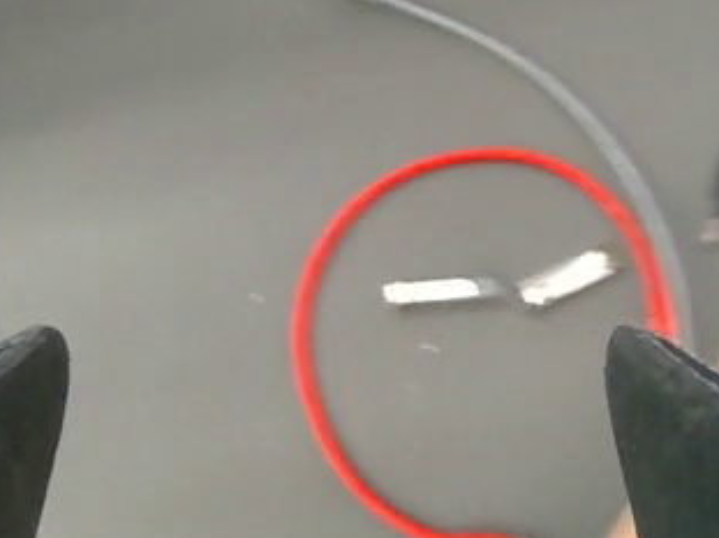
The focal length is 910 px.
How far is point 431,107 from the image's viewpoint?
493 millimetres

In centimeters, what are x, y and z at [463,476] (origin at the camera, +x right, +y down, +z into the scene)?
(5.1, 10.2, 45.1)

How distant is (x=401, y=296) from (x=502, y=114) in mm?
116

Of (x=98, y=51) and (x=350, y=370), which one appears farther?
(x=98, y=51)

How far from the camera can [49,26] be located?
20.41 inches

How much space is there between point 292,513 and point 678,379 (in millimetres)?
356

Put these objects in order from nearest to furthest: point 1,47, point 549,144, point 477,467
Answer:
point 477,467 → point 549,144 → point 1,47

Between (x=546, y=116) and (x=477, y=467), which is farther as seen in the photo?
(x=546, y=116)

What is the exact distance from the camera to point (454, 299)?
46.5 cm

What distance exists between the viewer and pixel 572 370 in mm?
459

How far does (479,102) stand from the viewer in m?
0.493

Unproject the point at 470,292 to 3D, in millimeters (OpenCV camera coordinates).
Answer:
(57, 11, 464)

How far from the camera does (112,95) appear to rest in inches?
19.95

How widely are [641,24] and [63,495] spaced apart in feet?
1.304

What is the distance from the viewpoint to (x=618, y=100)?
48.9 cm

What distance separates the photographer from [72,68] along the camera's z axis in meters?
0.512

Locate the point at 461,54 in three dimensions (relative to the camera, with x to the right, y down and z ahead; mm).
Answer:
(57, -120, 499)

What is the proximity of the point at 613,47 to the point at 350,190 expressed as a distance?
0.167 m

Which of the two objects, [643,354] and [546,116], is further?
[546,116]

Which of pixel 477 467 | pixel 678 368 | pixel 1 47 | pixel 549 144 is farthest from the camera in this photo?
pixel 1 47

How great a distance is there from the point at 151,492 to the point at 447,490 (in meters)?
0.148

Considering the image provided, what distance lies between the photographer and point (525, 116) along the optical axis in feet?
1.606

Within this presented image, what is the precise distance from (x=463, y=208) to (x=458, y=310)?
0.179ft
